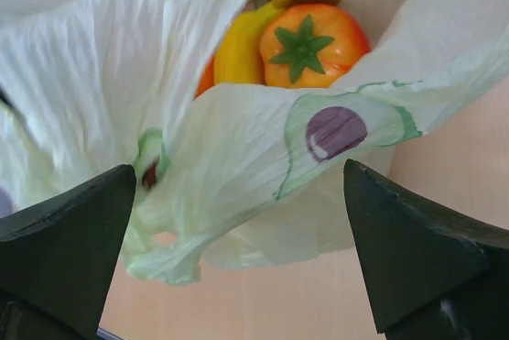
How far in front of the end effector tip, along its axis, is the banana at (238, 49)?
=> 13.4 cm.
